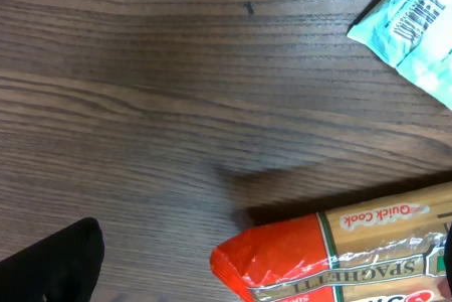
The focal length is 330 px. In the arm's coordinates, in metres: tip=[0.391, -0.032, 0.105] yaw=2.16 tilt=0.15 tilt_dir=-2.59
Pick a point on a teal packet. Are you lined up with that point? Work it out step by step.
Teal packet: pixel (451, 28)
Spot straight below the gripper: (266, 121)
Offset right in the picture ≈ 0.091 m
Offset up in the picture ≈ 0.057 m
Picture right, in the arm's axes = (cos(yaw), sin(yaw)) = (cos(2.16), sin(2.16)) = (-0.556, 0.831)
Picture up, in the arm's axes = (-sin(yaw), cos(yaw)) = (-0.831, -0.556)
Move = offset right × picture right + offset up × picture up = 0.091 × (-0.556, 0.831) + 0.057 × (-0.831, -0.556) = (-0.098, 0.044) m
Goal = tip + move = (0.391, -0.032) + (-0.098, 0.044) = (0.293, 0.012) m
Length of the move = √((-0.098)² + 0.044²) = 0.107 m
Lined up (within 0.02 m)? 0.107 ≥ 0.02, so no
